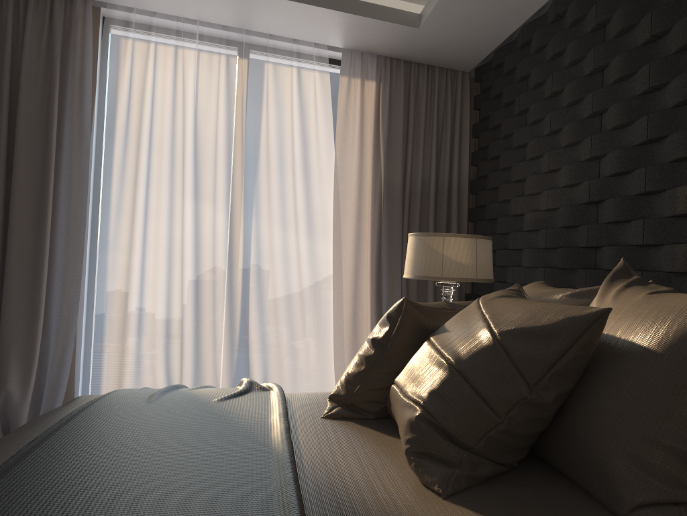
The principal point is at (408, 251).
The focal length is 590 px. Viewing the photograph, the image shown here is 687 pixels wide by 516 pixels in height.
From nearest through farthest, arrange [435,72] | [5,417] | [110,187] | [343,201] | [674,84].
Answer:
[674,84] → [5,417] → [110,187] → [343,201] → [435,72]

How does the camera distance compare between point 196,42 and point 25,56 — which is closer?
point 25,56

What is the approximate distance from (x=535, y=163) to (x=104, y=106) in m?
2.48

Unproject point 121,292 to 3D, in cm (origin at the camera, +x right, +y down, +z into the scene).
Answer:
(-167, 23, 342)

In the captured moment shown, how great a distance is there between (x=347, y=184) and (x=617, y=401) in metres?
2.98

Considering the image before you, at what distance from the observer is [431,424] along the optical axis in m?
1.28

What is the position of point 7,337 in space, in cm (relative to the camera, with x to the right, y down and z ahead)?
(-208, 44, 306)

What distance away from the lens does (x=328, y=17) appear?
3459 mm

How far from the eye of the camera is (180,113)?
11.6ft

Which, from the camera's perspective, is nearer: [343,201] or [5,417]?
[5,417]

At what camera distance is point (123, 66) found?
347 centimetres

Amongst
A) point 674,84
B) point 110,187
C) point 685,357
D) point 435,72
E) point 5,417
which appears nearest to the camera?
point 685,357

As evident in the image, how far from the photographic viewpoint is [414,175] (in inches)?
164

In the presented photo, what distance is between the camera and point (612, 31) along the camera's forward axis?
2.53m

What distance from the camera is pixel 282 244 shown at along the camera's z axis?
3828mm

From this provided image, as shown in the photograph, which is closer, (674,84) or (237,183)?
(674,84)

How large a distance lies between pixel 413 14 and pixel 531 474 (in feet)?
9.66

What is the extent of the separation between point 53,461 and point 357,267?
9.02 ft

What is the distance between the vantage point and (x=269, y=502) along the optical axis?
1066mm

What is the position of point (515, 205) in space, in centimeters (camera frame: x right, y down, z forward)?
(62, -27, 340)

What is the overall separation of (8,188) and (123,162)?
1.94 feet

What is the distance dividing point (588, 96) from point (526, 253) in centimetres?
91

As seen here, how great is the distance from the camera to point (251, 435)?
1469 millimetres
